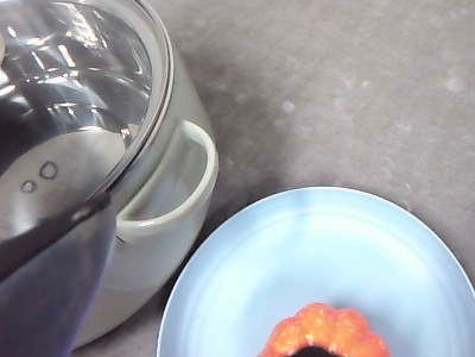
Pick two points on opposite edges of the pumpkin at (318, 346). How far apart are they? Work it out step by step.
Real size: about 6.7 cm
Edge pixels: (265, 346), (386, 346)
Size in pixels = 386 - 265 = 121 px
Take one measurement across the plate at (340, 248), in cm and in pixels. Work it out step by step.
Real size: about 19.1 cm
Edge pixels: (173, 289), (473, 289)
Size in pixels = 473 - 173 = 300 px
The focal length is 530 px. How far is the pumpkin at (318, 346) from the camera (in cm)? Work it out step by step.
Distance from the camera = focal length * real size / size in pixels = 530 * 6.7 / 121 = 29.3 cm
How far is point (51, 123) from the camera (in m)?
0.435
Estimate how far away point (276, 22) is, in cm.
52.6
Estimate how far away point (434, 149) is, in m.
0.426
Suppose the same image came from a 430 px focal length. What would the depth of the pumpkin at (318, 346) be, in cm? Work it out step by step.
Distance from the camera = focal length * real size / size in pixels = 430 * 6.7 / 121 = 23.8 cm
